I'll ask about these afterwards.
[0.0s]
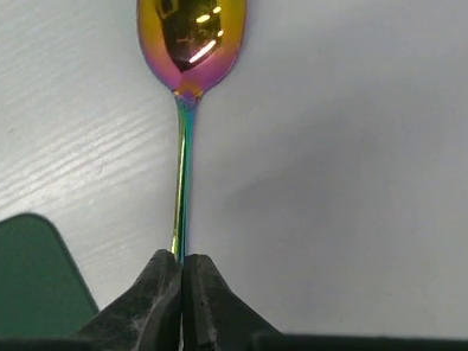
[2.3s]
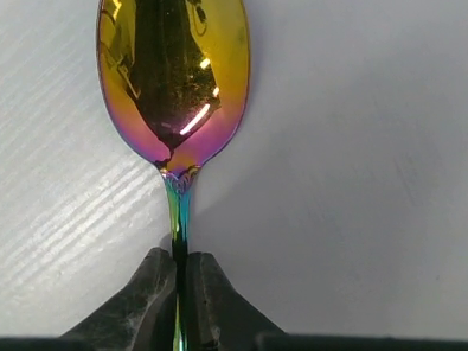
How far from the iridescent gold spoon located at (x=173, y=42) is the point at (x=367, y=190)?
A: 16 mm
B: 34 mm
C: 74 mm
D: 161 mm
C
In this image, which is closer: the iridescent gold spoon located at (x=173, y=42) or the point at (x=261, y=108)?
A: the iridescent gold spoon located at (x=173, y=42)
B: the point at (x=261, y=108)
A
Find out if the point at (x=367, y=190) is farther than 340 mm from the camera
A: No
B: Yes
A
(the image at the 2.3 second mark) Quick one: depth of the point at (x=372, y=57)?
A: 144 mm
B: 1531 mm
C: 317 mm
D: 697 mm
A
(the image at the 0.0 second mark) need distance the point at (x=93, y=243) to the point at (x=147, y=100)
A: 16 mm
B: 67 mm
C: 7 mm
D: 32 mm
B
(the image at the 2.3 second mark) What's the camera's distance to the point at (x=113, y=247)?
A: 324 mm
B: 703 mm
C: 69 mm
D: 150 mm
D
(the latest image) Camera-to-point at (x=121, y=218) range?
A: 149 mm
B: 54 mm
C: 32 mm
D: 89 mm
A
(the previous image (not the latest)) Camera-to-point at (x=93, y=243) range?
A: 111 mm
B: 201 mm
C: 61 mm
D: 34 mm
B
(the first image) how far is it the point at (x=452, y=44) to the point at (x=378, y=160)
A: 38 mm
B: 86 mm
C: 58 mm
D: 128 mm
C
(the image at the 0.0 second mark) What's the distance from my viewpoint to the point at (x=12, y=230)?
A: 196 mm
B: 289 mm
A
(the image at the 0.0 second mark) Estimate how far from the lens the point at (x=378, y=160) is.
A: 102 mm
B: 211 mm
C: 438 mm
B
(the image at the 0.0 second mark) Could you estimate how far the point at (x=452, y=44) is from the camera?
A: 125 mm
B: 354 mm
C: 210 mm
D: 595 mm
C
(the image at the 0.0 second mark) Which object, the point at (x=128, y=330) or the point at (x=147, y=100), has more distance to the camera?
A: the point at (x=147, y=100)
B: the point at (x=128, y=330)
A
